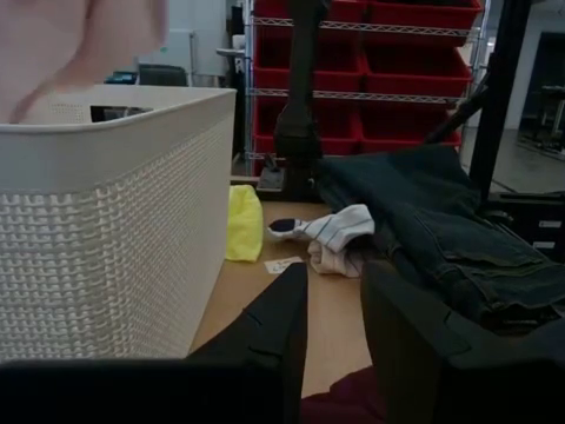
Tell me how far the end effector's fingertips are from the maroon garment at [352, 405]. Answer in a sentence.
Answer: Distance from the claw tips to the maroon garment at [352, 405] is estimated at 21.0 cm.
